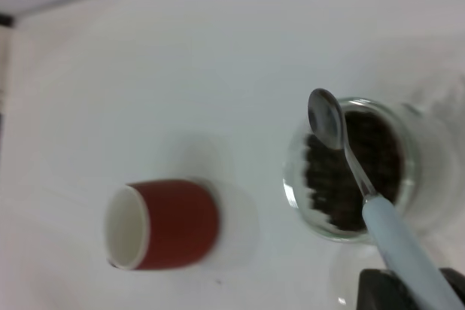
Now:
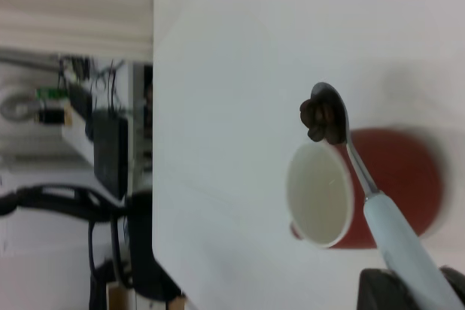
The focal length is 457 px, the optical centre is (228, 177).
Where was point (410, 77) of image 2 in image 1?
[202, 145]
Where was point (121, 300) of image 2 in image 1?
out of view
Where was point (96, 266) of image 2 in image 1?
out of view
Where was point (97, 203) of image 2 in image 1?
out of view
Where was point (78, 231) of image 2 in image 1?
out of view
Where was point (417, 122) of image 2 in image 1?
[205, 177]
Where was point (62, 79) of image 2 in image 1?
out of view
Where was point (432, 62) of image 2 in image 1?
[214, 136]
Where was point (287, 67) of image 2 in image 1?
[121, 128]
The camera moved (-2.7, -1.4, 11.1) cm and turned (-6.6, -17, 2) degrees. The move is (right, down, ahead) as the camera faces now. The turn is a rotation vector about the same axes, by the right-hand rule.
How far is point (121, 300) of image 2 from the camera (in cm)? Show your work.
In image 1: out of view, so can't triangulate
Depth ~ 330.4 cm
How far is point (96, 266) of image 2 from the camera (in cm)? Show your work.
In image 1: out of view, so can't triangulate
Depth ~ 290.2 cm
